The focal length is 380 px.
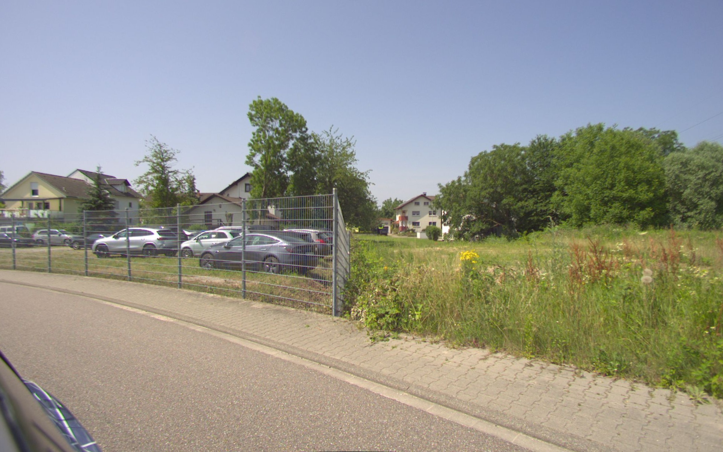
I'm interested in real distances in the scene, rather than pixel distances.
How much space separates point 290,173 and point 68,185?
37.5 metres

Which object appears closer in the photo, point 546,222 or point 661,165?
point 661,165

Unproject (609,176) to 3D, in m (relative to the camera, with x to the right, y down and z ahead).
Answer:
(22.37, -4.18, 33.18)

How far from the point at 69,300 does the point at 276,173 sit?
120ft

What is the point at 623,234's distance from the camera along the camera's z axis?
27.0 metres

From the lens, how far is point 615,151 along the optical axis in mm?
32767

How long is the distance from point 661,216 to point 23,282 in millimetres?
43059

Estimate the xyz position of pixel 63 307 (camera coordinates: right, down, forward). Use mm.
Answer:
(-5781, 1584, 7418)

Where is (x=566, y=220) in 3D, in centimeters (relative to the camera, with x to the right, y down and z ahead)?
(2237, -40, 3989)

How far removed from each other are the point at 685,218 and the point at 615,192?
8.03 m

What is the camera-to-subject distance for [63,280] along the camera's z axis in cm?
1126

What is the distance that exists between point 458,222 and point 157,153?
3640 cm

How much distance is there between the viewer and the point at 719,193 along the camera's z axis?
3182 cm

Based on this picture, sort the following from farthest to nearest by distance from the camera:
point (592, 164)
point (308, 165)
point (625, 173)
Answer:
point (308, 165) → point (592, 164) → point (625, 173)

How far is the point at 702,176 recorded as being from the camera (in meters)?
32.0

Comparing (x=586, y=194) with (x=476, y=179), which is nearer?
(x=586, y=194)

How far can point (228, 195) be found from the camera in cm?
6119

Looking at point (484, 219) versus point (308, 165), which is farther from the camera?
point (308, 165)

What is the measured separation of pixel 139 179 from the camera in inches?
1710

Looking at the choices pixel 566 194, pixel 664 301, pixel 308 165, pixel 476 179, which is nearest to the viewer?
pixel 664 301

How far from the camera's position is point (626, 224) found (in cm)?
3197

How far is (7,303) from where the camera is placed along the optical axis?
7978 millimetres

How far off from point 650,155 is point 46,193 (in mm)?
73306
